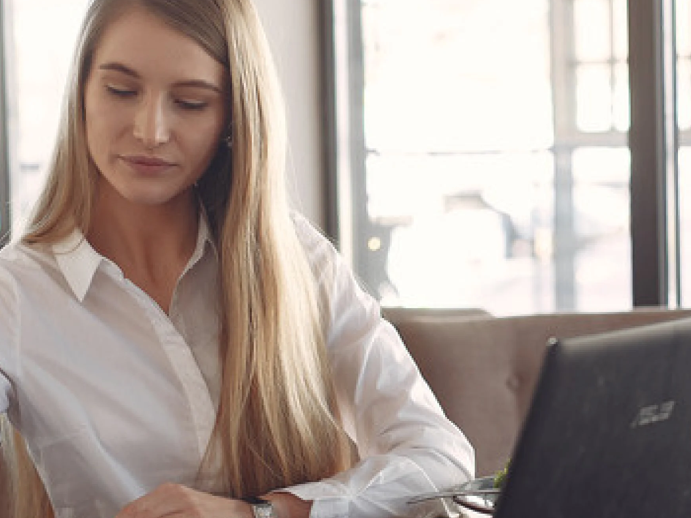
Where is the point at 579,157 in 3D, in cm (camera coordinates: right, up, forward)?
(57, 25, 408)

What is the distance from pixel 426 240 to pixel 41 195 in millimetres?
2737

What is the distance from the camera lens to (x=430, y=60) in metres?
4.62

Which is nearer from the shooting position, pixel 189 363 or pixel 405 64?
pixel 189 363

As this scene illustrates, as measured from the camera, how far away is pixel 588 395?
1.19 meters

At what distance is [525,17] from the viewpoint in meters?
4.27

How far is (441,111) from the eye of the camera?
458 cm

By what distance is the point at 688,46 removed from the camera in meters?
3.73

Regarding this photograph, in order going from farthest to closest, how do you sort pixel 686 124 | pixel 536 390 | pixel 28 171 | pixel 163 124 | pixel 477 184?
1. pixel 28 171
2. pixel 477 184
3. pixel 686 124
4. pixel 163 124
5. pixel 536 390

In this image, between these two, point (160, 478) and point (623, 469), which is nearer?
point (623, 469)

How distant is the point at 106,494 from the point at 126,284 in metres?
0.23

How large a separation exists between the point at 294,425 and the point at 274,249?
21cm

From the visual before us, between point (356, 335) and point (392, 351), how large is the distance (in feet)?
0.16

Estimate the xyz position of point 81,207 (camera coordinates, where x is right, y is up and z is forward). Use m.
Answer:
(-0.30, 0.06, 1.91)

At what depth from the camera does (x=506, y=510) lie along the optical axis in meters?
1.18

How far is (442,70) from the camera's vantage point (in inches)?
180

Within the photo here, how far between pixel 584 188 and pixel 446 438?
225 cm

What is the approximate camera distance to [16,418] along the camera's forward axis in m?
1.86

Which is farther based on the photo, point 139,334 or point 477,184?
point 477,184

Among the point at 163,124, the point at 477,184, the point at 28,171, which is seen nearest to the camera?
the point at 163,124

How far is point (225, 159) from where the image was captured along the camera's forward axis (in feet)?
6.55

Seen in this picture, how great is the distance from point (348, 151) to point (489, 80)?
0.68m

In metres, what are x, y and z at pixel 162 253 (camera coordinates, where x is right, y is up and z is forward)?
(-0.21, 0.01, 1.96)
